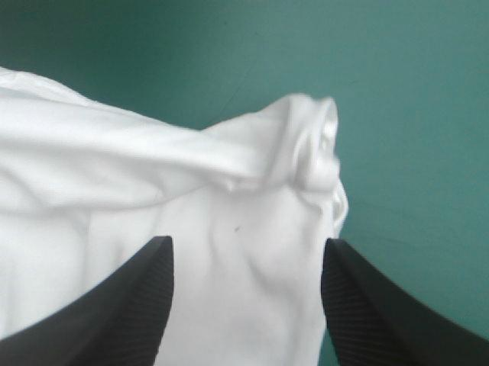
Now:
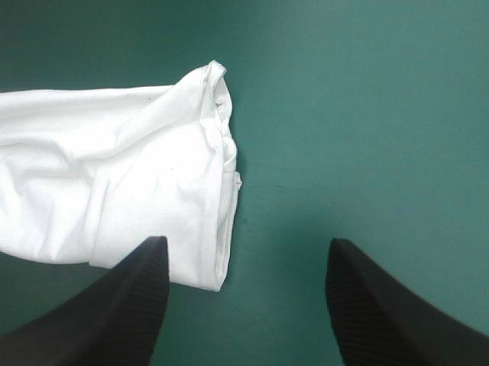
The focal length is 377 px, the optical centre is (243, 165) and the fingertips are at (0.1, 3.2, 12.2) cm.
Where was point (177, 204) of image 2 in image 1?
[252, 294]
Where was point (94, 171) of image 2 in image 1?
[87, 217]
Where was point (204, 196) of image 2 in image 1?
[302, 290]
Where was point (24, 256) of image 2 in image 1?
out of view
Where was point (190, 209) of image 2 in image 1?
[277, 307]
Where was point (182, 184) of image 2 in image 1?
[260, 263]
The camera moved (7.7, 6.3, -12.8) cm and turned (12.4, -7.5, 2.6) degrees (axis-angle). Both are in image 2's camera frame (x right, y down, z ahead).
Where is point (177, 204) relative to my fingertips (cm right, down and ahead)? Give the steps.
Same point in image 1: (252, 294)
Lens distortion: small
Corrected for the turn = (252, 294) rotated by (-12.4, 7.5, -2.6) degrees = (314, 395)
Disparity in y = 395 - 204 = 191 px
Pixels from centre = 395 - 165 = 230 px
Depth = (focal length · move down - pixels from centre · move ahead) / disparity = (377 · 6.3 - 230 · (-12.8)) / 191 = (2375.1 - (-2944)) / 191 = 5319.1 / 191 = 27.8 cm
Right of the camera = (x - centre x) · depth / focal length = (177 - 243) · 27.8 / 377 = -4.9 cm
Down from the camera = (y - centre y) · depth / focal length = (204 - 165) · 27.8 / 377 = 2.9 cm
Offset = (right, down, depth) - fingertips = (-4.9, 2.9, 27.8) - (0.1, 3.2, 12.2) = (-5.0, -0.3, 15.6) cm
Is that point where the fingertips would close? no
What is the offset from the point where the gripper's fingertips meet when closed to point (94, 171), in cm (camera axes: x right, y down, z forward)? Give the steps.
Same point in image 1: (87, 217)
Lens distortion: small
Corrected for the turn = (87, 217) rotated by (-12.4, 7.5, -2.6) degrees = (140, 306)
Disparity in y = 306 - 171 = 135 px
Pixels from centre = 306 - 165 = 141 px
Depth = (focal length · move down - pixels from centre · move ahead) / disparity = (377 · 6.3 - 141 · (-12.8)) / 135 = (2375.1 - (-1804.8)) / 135 = 4179.9 / 135 = 31.0 cm
Right of the camera = (x - centre x) · depth / focal length = (94 - 243) · 31.0 / 377 = -12.3 cm
Down from the camera = (y - centre y) · depth / focal length = (171 - 165) · 31.0 / 377 = 0.5 cm
Offset = (right, down, depth) - fingertips = (-12.3, 0.5, 31.0) - (0.1, 3.2, 12.2) = (-12.4, -2.7, 18.8) cm
Is that point where the fingertips would close? no
